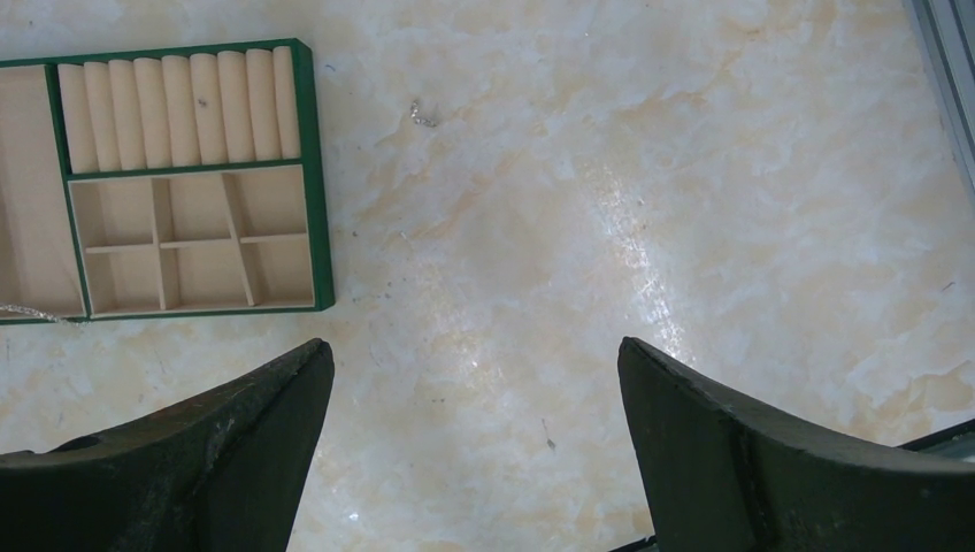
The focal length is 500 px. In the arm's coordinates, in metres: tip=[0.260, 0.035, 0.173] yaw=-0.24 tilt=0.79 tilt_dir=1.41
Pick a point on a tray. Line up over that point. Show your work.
Tray: pixel (270, 198)
Going straight down, the gripper lands at: (500, 290)
Gap right in the image ≈ -0.141 m
Gap up in the image ≈ 0.056 m
Image right, in the arm's axes = (cos(yaw), sin(yaw)) = (cos(-0.24), sin(-0.24)) = (0.971, -0.238)
Image up, in the arm's axes = (-sin(yaw), cos(yaw)) = (0.238, 0.971)
Move = gap right · image right + gap up · image up = -0.141 · (0.971, -0.238) + 0.056 · (0.238, 0.971) = (-0.124, 0.088) m
New position = tip + move = (0.260, 0.035) + (-0.124, 0.088) = (0.136, 0.123) m
Length of the move = √((-0.124)² + 0.088²) = 0.152 m
Lined up before the move (within 0.02 m)? 0.152 ≥ 0.02, so no
